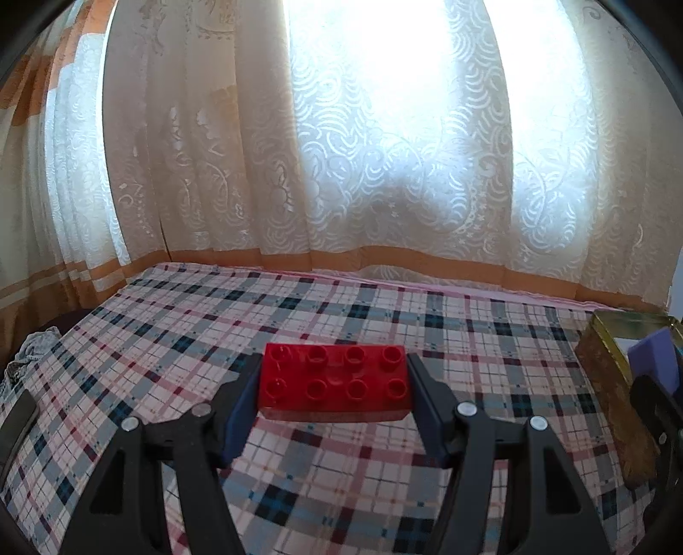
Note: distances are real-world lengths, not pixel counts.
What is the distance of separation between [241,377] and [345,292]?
242 millimetres

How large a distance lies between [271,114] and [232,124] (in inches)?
2.79

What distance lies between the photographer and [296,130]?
0.27m

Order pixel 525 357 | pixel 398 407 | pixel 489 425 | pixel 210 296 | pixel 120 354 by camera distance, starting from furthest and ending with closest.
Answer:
pixel 210 296 → pixel 120 354 → pixel 525 357 → pixel 398 407 → pixel 489 425

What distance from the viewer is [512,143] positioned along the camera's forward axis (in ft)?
0.69

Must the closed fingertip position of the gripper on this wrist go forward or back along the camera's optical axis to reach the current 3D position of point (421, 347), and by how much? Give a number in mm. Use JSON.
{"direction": "forward", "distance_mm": 106}

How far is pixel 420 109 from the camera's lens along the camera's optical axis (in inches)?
9.69

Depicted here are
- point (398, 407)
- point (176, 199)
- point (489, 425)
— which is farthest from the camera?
point (176, 199)

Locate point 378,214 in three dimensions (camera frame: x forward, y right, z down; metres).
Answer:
(0.341, 0.060, -0.106)

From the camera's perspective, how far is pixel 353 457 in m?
0.15

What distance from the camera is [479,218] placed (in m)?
0.28

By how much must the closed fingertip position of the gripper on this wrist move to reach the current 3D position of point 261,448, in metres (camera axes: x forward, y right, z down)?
(0.021, -0.049, 0.073)

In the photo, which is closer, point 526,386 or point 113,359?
point 526,386

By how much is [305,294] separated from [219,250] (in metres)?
0.20

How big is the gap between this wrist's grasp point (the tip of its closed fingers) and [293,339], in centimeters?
13.2

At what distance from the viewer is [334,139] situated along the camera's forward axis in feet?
0.89

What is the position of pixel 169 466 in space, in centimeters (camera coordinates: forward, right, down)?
(12.7, -11.7, 12.5)

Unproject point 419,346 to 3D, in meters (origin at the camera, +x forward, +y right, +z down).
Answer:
(0.238, 0.082, 0.053)

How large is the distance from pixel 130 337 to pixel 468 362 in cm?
38.4

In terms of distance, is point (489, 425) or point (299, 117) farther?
point (299, 117)

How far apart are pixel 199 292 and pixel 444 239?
0.35 m

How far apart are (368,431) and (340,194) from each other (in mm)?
268

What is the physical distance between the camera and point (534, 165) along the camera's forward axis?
0.709 feet

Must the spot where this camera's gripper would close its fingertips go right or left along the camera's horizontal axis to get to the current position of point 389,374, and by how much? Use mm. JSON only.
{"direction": "right", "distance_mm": 23}

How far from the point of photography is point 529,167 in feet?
0.73

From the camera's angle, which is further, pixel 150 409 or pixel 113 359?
pixel 113 359

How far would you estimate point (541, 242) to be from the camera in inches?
10.19
